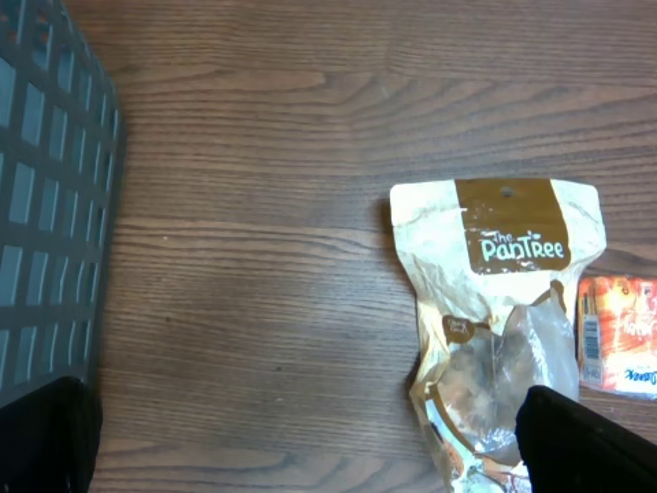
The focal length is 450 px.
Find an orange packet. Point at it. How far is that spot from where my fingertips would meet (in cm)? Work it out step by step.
Where the fingertips would meet: pixel (300, 405), depth ~ 9.5 cm
Orange packet: pixel (628, 333), depth ~ 29.0 cm
Ahead = object depth - fingertip depth = 29.0 - 9.5 = 19.5 cm
Right of the fingertips ~ 21.4 cm
Down from the fingertips ~ 2.2 cm
Straight-line distance = sqrt(ahead**2 + right**2 + down**2) = sqrt(19.5**2 + 21.4**2 + 2.2**2) = 29.0 cm
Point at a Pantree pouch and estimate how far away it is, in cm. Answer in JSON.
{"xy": [498, 238], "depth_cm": 28.1}
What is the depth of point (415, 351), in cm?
31.9
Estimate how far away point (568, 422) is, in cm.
7.8
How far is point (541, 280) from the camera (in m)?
0.273
